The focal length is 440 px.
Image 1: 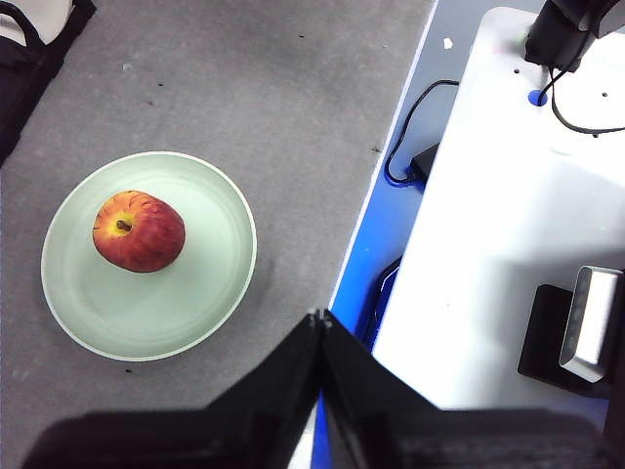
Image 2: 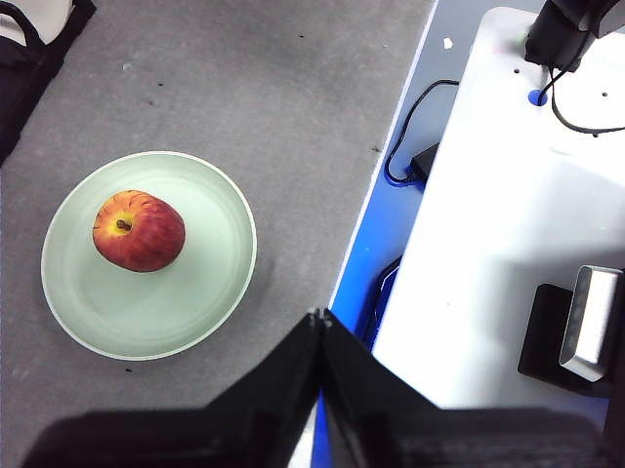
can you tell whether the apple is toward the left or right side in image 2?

left

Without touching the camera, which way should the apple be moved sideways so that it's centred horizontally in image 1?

right

